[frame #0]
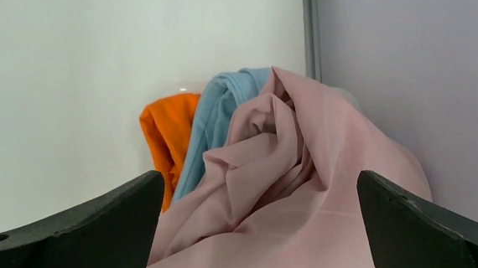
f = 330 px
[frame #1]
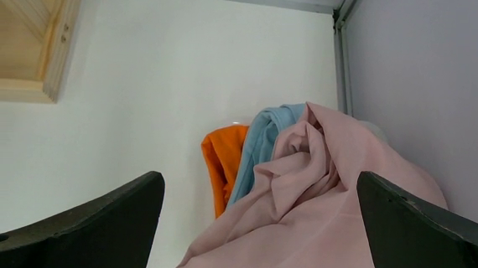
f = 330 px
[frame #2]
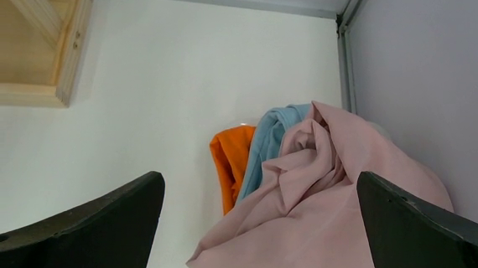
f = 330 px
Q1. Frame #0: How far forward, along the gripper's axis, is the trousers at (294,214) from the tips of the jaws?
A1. 0.8 centimeters.

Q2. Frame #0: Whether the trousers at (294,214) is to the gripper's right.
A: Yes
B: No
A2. A

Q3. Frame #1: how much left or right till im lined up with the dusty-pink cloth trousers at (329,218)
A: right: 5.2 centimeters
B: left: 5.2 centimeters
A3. A

